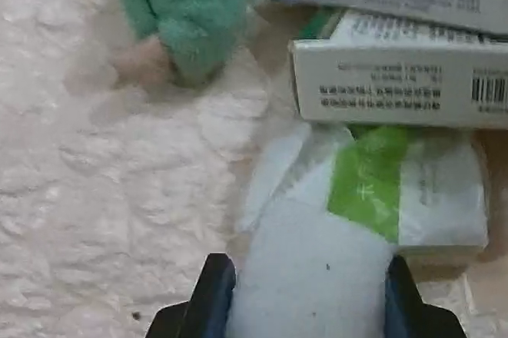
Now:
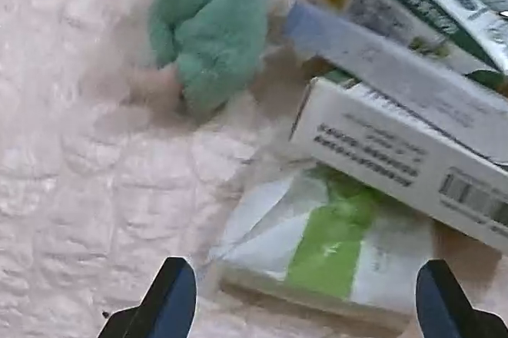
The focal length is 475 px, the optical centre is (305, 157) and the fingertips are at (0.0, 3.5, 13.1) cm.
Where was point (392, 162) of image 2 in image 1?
[410, 92]
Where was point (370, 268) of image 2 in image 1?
[415, 203]
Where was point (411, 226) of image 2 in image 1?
[451, 144]
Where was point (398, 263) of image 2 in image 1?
[446, 191]
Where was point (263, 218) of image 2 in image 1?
[285, 176]
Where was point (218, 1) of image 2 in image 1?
out of view
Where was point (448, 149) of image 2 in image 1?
[464, 53]
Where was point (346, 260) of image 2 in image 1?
[387, 200]
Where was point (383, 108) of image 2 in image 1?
[380, 40]
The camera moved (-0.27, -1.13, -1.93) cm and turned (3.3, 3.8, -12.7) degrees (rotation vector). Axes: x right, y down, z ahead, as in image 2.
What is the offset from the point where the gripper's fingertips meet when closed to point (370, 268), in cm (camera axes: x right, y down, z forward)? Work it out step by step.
Same point in image 1: (415, 203)
Lens distortion: too large to triangulate
Depth: about 16.4 cm
Right of the camera = (x - centre x) * depth / focal length = (370 - 305) * 16.4 / 475 = 2.2 cm
Down from the camera = (y - centre y) * depth / focal length = (268 - 157) * 16.4 / 475 = 3.8 cm
Offset = (right, down, depth) - fingertips = (2.2, 3.8, 16.4) - (0.0, 3.5, 13.1) = (2.2, 0.3, 3.3) cm
Between the fingers? no
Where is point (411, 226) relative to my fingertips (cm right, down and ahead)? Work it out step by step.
Same point in image 1: (451, 144)
Lens distortion: small
Without the rotation = (451, 144) rotated by (-3.3, -3.8, 12.7) degrees = (414, 200)
Disparity in y = 200 - 226 = -26 px
Pixels from centre = 200 - 157 = 43 px
Depth = (focal length * move down - pixels from centre * move ahead) / disparity = (475 * (-1.13) - 43 * (-1.93)) / (-26) = (-536.75 - (-82.99)) / (-26) = -453.76 / (-26) = 17.5 cm
Right of the camera = (x - centre x) * depth / focal length = (411 - 305) * 17.5 / 475 = 3.9 cm
Down from the camera = (y - centre y) * depth / focal length = (226 - 157) * 17.5 / 475 = 2.5 cm
Offset = (right, down, depth) - fingertips = (3.9, 2.5, 17.5) - (0.0, 3.5, 13.1) = (3.9, -1.0, 4.4) cm
Between the fingers? no
